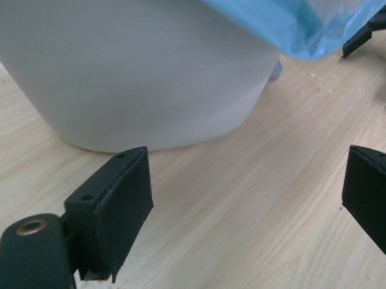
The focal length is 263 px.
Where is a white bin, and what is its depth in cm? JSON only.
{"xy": [147, 66], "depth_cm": 13.5}
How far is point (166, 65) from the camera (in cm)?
13.8
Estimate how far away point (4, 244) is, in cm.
5.6
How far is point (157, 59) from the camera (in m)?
0.13
